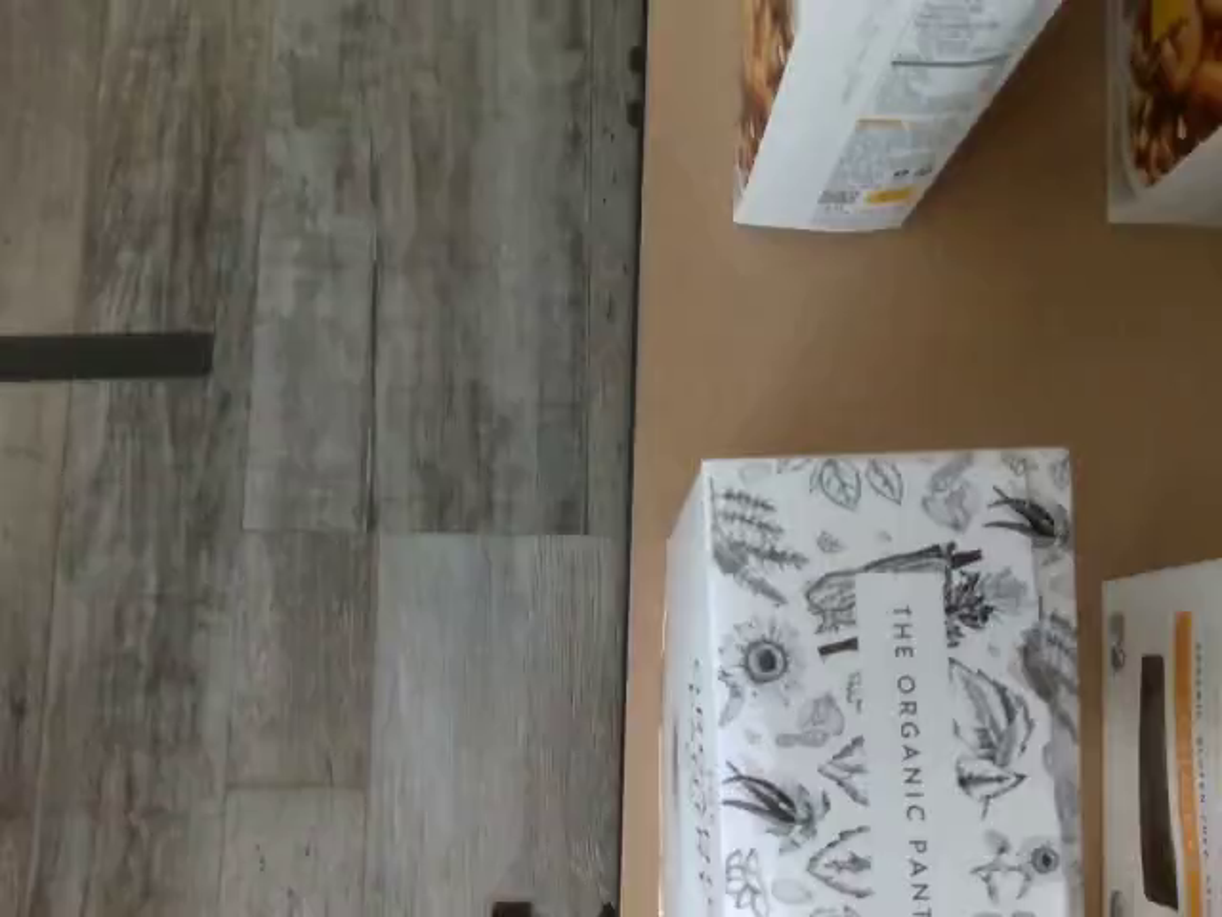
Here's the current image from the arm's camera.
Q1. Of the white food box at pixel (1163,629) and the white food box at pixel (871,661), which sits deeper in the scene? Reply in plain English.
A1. The white food box at pixel (1163,629) is more distant.

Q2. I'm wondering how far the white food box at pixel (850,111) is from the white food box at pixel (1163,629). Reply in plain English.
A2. Around 170 millimetres, point to point.

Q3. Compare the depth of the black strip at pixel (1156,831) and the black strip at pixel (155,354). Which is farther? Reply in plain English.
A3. Probably the black strip at pixel (155,354).

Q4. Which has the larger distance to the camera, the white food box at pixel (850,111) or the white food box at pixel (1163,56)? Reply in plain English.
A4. The white food box at pixel (1163,56) is the more distant one.

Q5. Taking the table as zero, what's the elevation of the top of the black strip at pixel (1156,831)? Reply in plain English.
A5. It reaches 45 millimetres.

